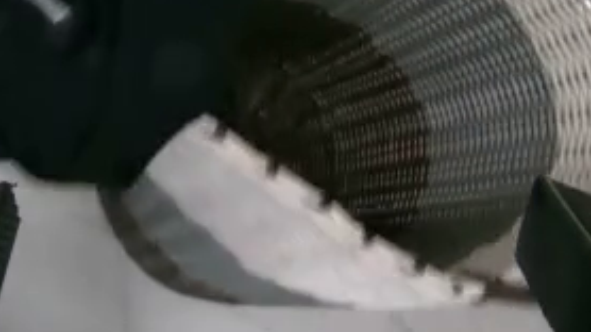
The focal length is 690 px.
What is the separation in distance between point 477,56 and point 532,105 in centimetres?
7.5

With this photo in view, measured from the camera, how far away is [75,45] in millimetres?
318

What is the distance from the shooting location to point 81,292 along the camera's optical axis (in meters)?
0.721

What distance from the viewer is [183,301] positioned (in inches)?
30.79

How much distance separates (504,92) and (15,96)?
0.553m

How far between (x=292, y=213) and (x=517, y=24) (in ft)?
1.362

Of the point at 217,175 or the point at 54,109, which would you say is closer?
the point at 54,109

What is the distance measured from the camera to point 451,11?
2.379 feet

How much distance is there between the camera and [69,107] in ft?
1.074

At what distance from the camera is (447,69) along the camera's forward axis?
2.569 ft

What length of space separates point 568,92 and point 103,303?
52.5 centimetres

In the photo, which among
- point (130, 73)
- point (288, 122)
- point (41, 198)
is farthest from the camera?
point (288, 122)

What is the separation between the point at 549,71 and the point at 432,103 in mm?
136

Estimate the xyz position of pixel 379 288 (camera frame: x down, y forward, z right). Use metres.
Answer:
(0.079, 0.449, 0.053)

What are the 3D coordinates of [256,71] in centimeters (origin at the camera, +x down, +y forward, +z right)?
(-11.1, 83.2, -4.9)

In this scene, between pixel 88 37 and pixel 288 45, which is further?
pixel 288 45

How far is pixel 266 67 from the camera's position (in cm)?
82.4

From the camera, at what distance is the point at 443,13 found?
2.401ft

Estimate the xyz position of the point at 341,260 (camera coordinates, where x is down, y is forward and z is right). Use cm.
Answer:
(5.9, 42.6, 2.7)

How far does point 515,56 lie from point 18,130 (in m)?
0.538

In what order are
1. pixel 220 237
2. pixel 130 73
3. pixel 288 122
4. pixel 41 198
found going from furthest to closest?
pixel 288 122 > pixel 41 198 > pixel 220 237 > pixel 130 73

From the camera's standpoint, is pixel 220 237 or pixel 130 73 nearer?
pixel 130 73

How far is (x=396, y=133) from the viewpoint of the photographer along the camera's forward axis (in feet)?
2.789
